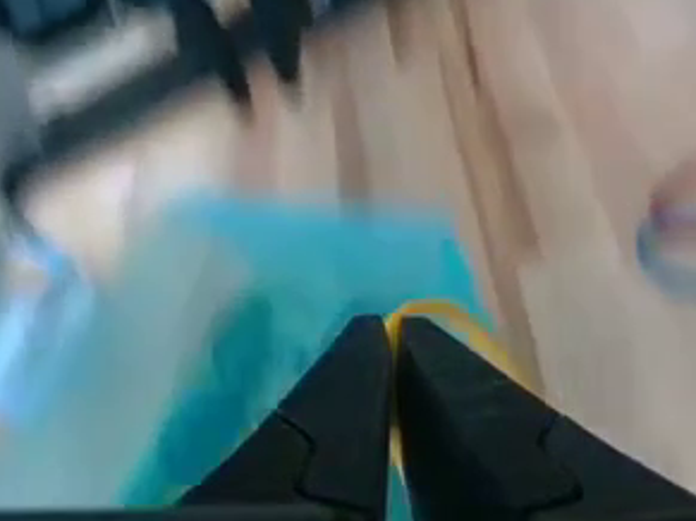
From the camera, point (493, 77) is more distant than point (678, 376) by 150 millimetres.
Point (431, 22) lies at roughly 493 millimetres from the camera.
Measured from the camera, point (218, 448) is 369 millimetres away.
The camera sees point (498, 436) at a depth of 72 millimetres.
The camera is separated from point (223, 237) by 468 millimetres.
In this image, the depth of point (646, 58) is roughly 377 millimetres.
